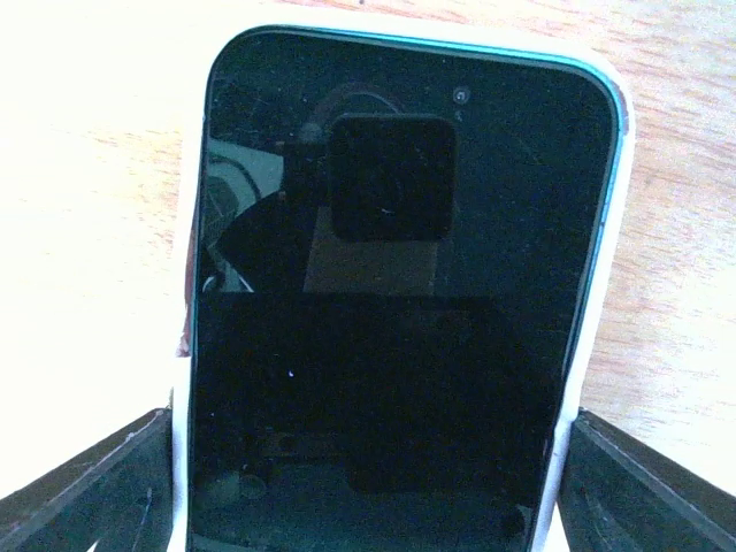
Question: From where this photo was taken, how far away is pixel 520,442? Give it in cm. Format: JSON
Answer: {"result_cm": 8.8}

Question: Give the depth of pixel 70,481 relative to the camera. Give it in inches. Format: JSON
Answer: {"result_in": 2.5}

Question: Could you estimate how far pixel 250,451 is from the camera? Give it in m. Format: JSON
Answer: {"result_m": 0.087}

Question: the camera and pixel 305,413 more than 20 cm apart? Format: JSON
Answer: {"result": false}

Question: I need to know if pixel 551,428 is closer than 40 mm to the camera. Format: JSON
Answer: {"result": false}

